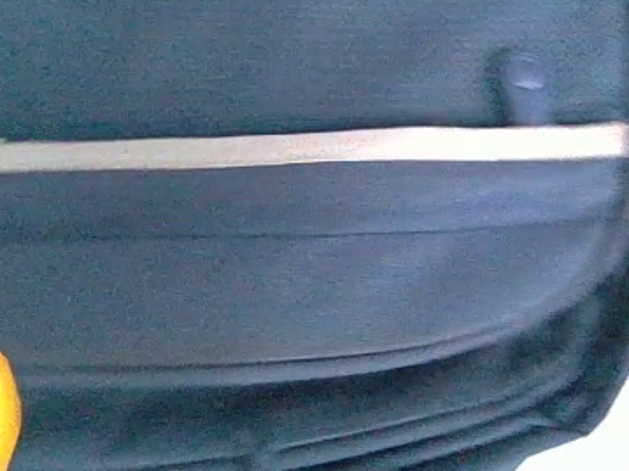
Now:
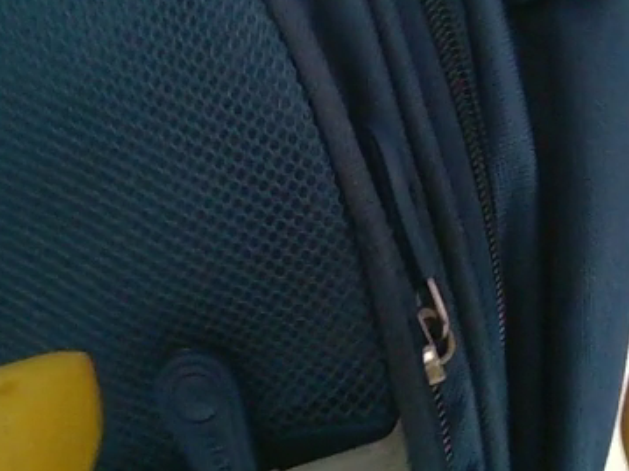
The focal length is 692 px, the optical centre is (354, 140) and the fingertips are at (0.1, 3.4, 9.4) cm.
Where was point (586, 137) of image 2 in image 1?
out of view
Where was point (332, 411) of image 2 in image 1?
[596, 105]
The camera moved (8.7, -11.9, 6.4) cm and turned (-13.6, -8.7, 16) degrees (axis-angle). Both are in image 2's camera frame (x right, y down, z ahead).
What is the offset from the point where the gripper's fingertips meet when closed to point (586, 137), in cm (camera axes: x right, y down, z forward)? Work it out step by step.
Match in image 1: out of view, so can't triangulate
Estimated depth: about 13.2 cm
Right of the camera = (x - centre x) * depth / focal length = (586 - 354) * 13.2 / 692 = 4.4 cm
Down from the camera = (y - centre y) * depth / focal length = (137 - 140) * 13.2 / 692 = -0.1 cm
Offset = (right, down, depth) - fingertips = (4.4, -0.1, 13.2) - (0.1, 3.4, 9.4) = (4.3, -3.5, 3.8) cm
Is that point where the fingertips would close? no
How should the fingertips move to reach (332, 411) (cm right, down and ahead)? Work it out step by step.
Match in image 1: (596, 105)
Lens distortion: small
Without the rotation = (596, 105) rotated by (13.6, 8.7, -16) degrees = (692, -163)
Shift in y = -163 - 411 = -574 px
Pixels from centre = -163 - 140 = -303 px
Depth = (focal length * move down - pixels from centre * move ahead) / shift = (692 * (-11.9) - (-303) * 6.4) / (-574) = (-8234.8 - (-1939.2)) / (-574) = -6295.6 / (-574) = 11.0 cm
Right of the camera = (x - centre x) * depth / focal length = (332 - 354) * 11.0 / 692 = -0.3 cm
Down from the camera = (y - centre y) * depth / focal length = (411 - 140) * 11.0 / 692 = 4.3 cm
Offset = (right, down, depth) - fingertips = (-0.3, 4.3, 11.0) - (0.1, 3.4, 9.4) = (-0.4, 0.9, 1.6) cm
Is that point where the fingertips would close? maybe
